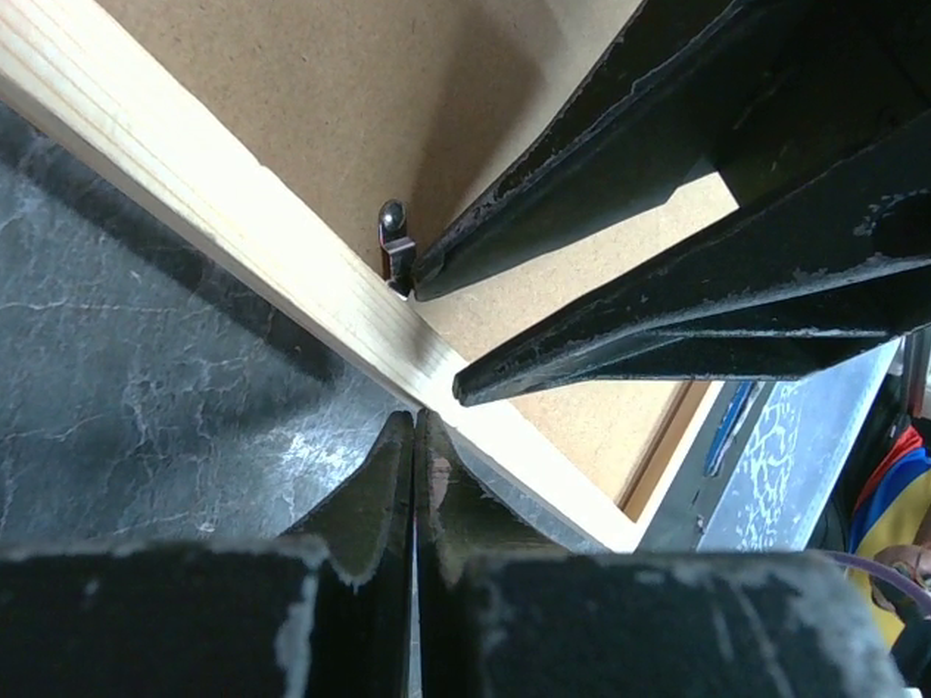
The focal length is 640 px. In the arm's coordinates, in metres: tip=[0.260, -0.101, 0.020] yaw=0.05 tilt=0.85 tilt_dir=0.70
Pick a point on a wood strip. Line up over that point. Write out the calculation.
Wood strip: at (41, 46)
Going straight down, the gripper lands at: (371, 402)
Error right in the picture ≈ -0.064 m
Error up in the picture ≈ 0.080 m
Picture right, in the arm's axes = (cos(yaw), sin(yaw)) = (cos(0.05), sin(0.05)) = (0.999, 0.050)
Picture up, in the arm's axes = (-sin(yaw), cos(yaw)) = (-0.050, 0.999)
Move = error right × picture right + error up × picture up = -0.064 × (0.999, 0.050) + 0.080 × (-0.050, 0.999) = (-0.068, 0.077) m
Target = tip + move = (0.260, -0.101) + (-0.068, 0.077) = (0.192, -0.024) m
Length of the move = √((-0.068)² + 0.077²) = 0.103 m
Lined up to begin with (within 0.02 m)? 0.103 ≥ 0.02, so no
